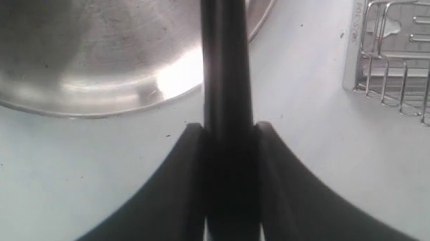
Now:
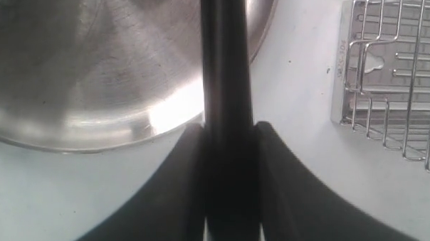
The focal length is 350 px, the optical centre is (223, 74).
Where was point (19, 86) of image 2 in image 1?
[20, 49]
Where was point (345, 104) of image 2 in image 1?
[359, 71]
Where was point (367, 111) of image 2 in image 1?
[383, 77]
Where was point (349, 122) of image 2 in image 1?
[363, 89]
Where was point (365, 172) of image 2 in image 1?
[376, 140]
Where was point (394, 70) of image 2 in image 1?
[411, 35]
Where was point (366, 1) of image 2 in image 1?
out of view
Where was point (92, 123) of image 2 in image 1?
[97, 88]
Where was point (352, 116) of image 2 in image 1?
[366, 83]
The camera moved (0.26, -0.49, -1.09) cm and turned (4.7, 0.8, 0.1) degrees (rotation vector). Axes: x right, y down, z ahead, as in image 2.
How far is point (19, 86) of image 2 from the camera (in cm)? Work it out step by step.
Match in image 1: (20, 49)
Lens distortion: small
With the camera's turn undone = (20, 49) rotated by (-4.7, -0.8, -0.1) degrees = (14, 78)
Parallax in y = 78 - 86 = -8 px, too small to triangulate
Depth by eye ≈ 23.0 cm
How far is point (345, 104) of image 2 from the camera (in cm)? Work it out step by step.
Match in image 1: (359, 71)
Lens distortion: small
With the camera's turn undone = (359, 71) rotated by (-4.7, -0.8, -0.1) degrees = (354, 99)
Parallax in x = 354 - 345 = 9 px, too small to triangulate
Depth by eye ≈ 29.3 cm
